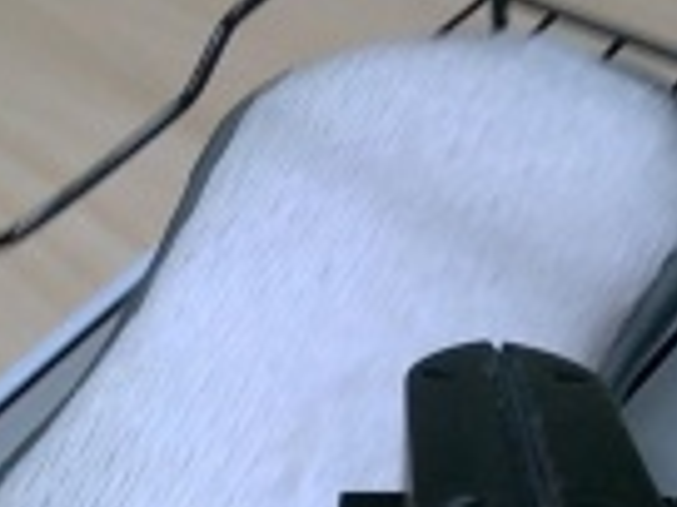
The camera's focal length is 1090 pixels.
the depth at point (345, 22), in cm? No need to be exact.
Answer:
Around 31 centimetres.
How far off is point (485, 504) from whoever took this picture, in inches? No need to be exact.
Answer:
3 inches.
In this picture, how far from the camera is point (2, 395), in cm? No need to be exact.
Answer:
Roughly 23 centimetres from the viewpoint.
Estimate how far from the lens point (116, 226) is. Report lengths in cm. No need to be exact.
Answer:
27 centimetres from the camera.
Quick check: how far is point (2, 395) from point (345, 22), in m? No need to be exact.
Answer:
Approximately 0.14 metres.
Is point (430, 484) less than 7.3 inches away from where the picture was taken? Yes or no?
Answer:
Yes
